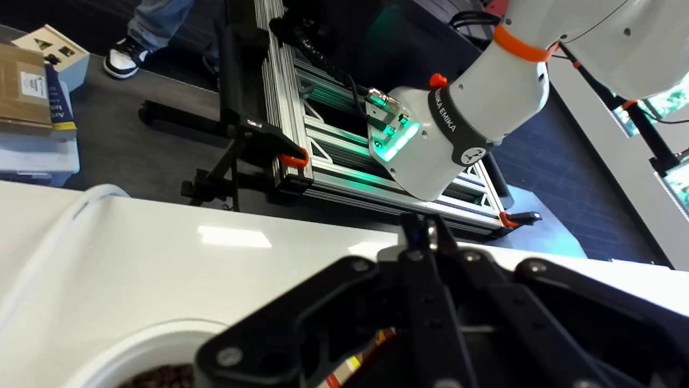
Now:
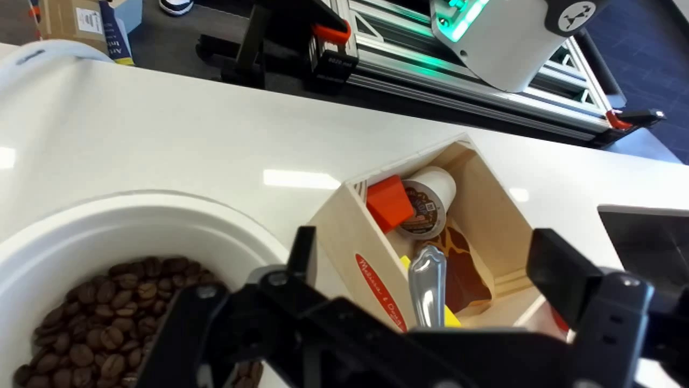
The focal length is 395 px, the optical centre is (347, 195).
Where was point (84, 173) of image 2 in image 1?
[108, 296]
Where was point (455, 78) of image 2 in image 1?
[387, 191]
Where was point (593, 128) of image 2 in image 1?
[490, 226]
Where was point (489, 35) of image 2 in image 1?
[412, 161]
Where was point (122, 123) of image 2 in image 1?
[136, 250]
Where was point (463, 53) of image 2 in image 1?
[392, 170]
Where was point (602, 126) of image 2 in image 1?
[496, 225]
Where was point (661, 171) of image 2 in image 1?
hidden
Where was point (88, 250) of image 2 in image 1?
[130, 369]
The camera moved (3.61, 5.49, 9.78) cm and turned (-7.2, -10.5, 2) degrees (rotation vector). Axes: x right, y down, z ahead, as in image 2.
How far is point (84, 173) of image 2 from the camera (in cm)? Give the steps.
Same point in image 1: (108, 296)
Lens distortion: small
Corrected for the turn = (108, 296) rotated by (7.2, 10.5, -2) degrees = (204, 244)
Shift in x = 204 - 84 = 120 px
Pixels from centre = 204 - 347 = -143 px
Depth = (focal length * move right - pixels from centre * move ahead) / shift = (395 * 3.61 - (-143) * 9.78) / 120 = (1425.95 - (-1398.54)) / 120 = 2824.49 / 120 = 23.5 cm
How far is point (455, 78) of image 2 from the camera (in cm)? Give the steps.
Same point in image 1: (387, 191)
Lens distortion: small
Corrected for the turn = (387, 191) rotated by (7.2, 10.5, -2) degrees = (462, 137)
Shift in y = 137 - 78 = 59 px
Pixels from centre = 137 - 195 = -58 px
Depth = (focal length * move down - pixels from centre * move ahead) / shift = (395 * 5.49 - (-58) * 9.78) / 59 = (2168.55 - (-567.24)) / 59 = 2735.79 / 59 = 46.4 cm
